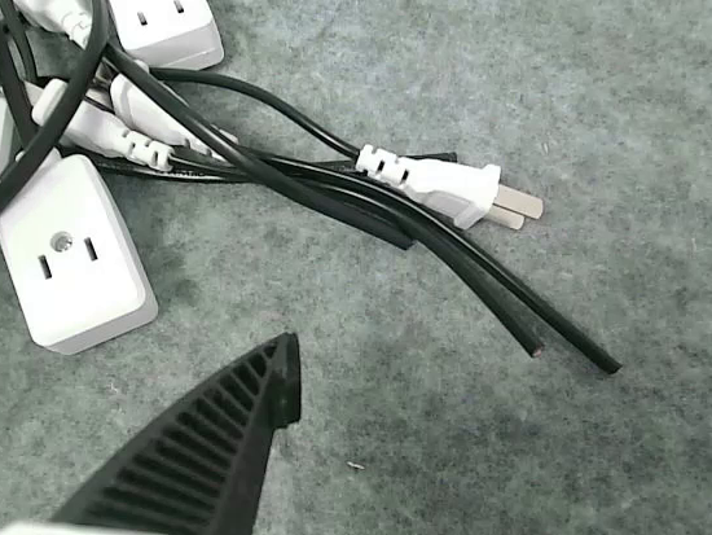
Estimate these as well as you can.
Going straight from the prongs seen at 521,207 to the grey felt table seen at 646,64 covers 8 centimeters.
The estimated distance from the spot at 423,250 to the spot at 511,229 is 3 centimeters.
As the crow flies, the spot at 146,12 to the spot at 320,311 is 11 centimeters.
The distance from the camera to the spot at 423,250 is 18 centimeters.
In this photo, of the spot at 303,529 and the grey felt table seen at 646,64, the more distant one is the grey felt table seen at 646,64.
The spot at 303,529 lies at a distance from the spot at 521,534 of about 5 centimeters.
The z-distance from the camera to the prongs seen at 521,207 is 18 centimeters.
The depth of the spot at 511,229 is 18 centimeters.
